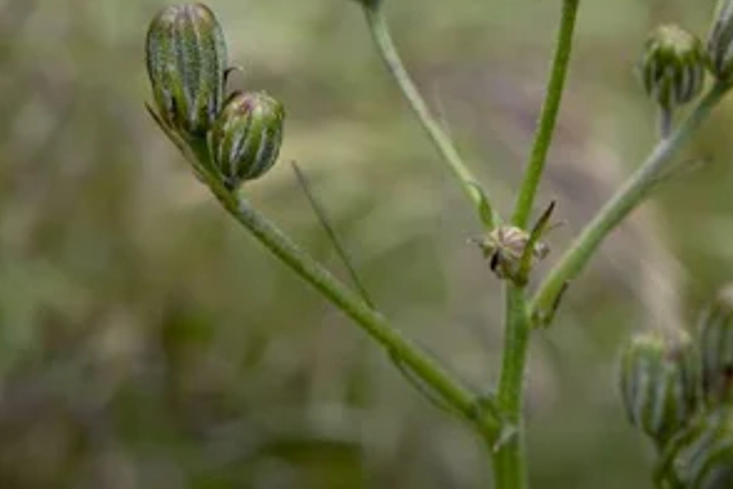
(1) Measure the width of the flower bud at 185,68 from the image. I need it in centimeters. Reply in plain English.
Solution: The true width of the flower bud at 185,68 is 0.7 cm.
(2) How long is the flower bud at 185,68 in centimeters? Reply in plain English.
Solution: The longest measurement of the flower bud at 185,68 is around 1.2 cm.
